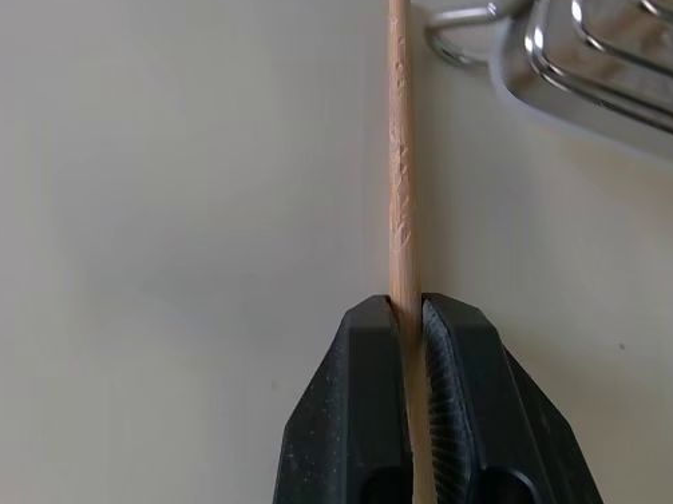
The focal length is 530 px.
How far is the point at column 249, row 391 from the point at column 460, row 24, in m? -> Straight line: 0.088m.
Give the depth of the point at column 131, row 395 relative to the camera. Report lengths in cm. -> 10.1cm or so.
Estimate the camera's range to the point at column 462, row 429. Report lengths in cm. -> About 6.2cm.
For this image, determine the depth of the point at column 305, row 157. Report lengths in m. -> The point at column 305, row 157 sits about 0.111m away.
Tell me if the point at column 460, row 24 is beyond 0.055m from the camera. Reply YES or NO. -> YES
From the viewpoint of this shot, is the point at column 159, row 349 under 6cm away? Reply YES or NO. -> NO
